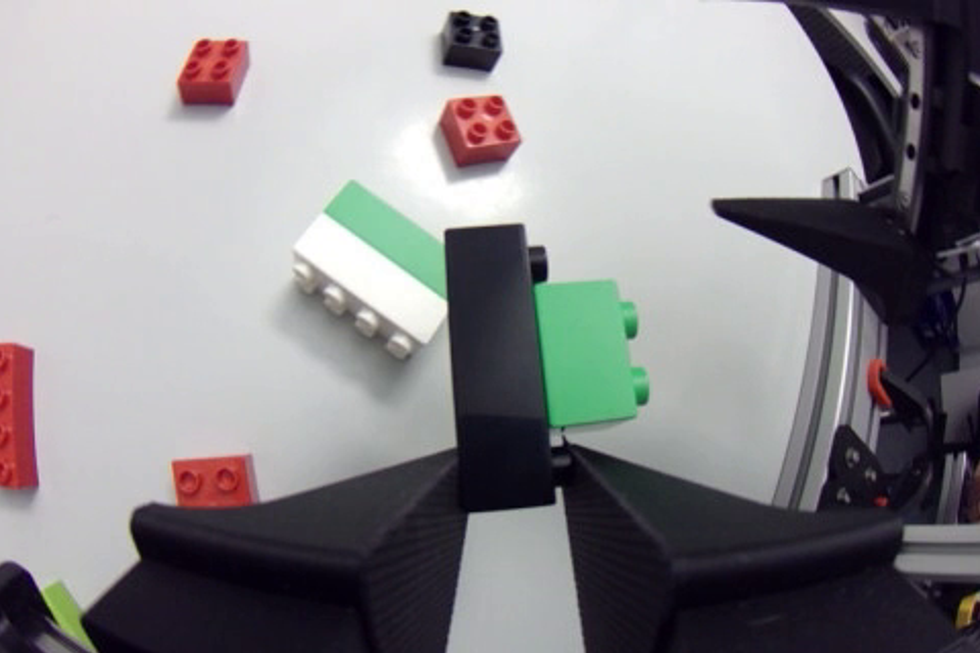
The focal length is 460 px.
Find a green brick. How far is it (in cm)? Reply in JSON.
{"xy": [589, 358], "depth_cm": 10.9}
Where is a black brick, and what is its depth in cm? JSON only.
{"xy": [493, 347], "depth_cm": 11.0}
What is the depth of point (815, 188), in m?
0.38
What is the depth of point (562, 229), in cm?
24.1
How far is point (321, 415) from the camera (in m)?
0.18
